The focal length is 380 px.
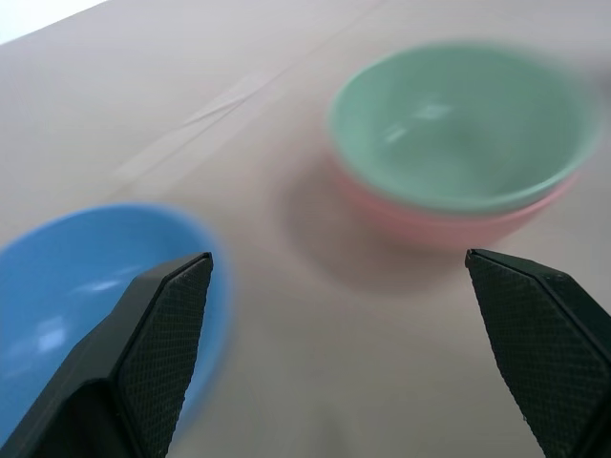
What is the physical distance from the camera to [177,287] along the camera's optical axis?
7.7 cm

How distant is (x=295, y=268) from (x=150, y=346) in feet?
0.577

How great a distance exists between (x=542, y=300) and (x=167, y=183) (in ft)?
0.983

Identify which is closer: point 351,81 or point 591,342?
point 591,342

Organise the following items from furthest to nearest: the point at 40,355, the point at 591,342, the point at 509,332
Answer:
1. the point at 40,355
2. the point at 509,332
3. the point at 591,342

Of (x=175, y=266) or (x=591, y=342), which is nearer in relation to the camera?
(x=591, y=342)

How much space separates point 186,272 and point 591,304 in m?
0.080

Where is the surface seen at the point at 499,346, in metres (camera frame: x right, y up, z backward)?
(0.045, -0.027, -0.087)

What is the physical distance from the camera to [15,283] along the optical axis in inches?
8.19

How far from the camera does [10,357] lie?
0.647 ft

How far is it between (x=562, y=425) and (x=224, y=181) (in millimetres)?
276

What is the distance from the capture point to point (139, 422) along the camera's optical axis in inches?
2.41

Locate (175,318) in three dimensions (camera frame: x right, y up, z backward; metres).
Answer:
(-0.026, -0.018, -0.075)

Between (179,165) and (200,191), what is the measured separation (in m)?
0.045

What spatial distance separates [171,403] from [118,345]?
0.020m

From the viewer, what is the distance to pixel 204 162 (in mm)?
329

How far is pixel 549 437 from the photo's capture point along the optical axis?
6.9cm

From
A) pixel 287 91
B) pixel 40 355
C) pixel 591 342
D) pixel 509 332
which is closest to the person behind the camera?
pixel 591 342

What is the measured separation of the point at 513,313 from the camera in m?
0.082

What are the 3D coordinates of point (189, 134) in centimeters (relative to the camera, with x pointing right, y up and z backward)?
(-11.1, 9.2, -36.0)

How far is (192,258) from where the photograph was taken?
94 mm

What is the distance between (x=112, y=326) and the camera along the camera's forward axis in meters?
0.064
